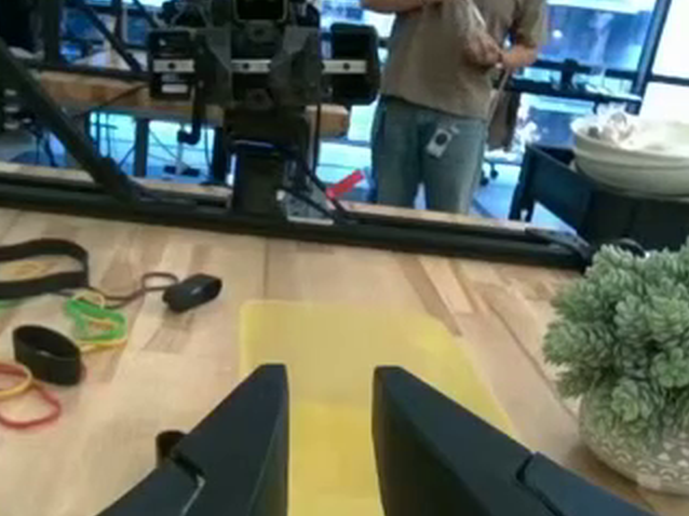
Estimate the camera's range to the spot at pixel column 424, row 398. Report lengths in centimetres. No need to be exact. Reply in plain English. Seen from the camera, the spot at pixel column 424, row 398 lies at a depth of 9 cm.
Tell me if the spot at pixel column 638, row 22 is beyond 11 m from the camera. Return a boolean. false
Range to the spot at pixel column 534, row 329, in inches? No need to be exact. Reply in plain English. The range from the camera to the spot at pixel column 534, row 329 is 25 in.
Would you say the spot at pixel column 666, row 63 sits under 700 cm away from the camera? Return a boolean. true
